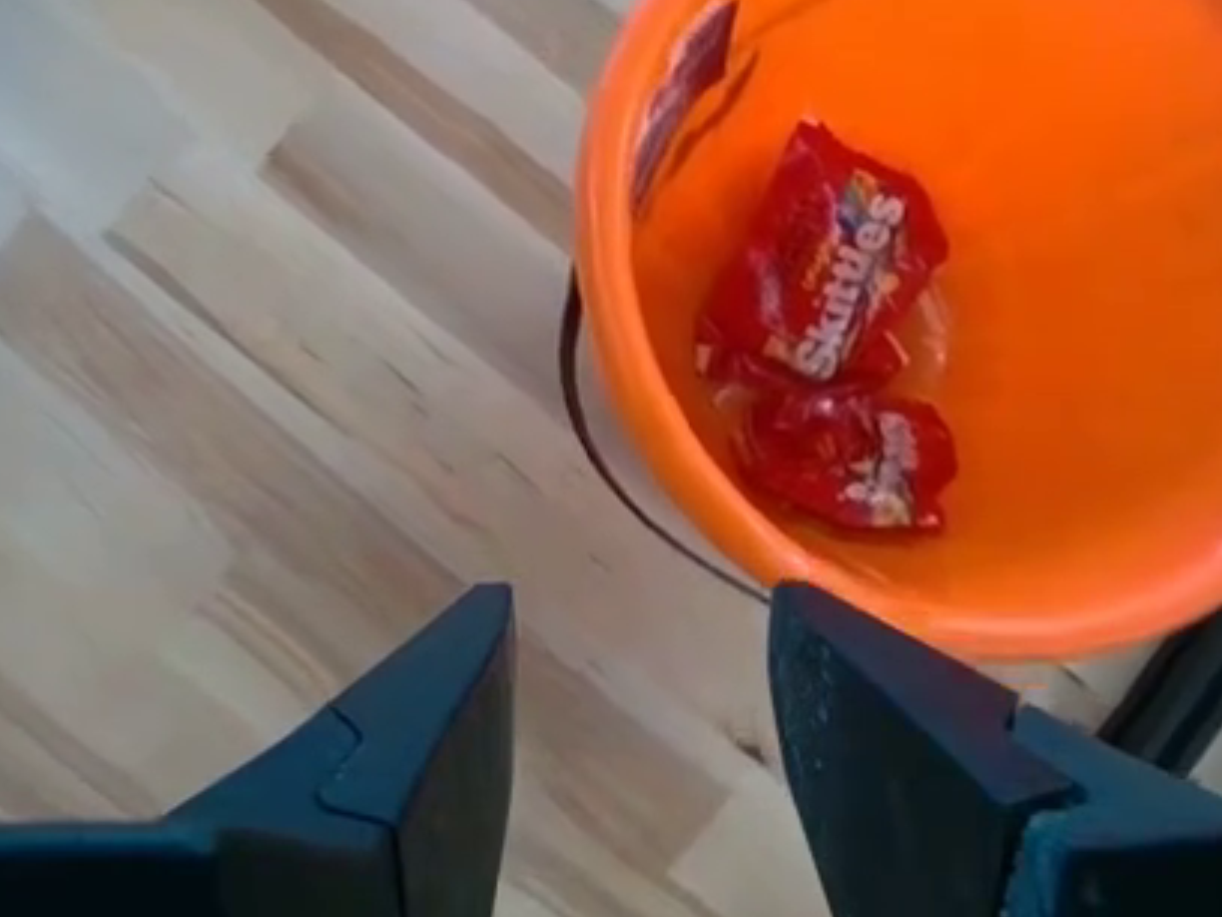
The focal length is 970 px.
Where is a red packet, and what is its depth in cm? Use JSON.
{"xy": [828, 274], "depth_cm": 29.6}
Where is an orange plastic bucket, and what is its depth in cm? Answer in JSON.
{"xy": [1100, 67], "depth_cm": 22.8}
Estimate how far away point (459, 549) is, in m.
0.309
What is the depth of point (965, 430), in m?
0.294
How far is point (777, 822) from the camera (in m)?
0.314
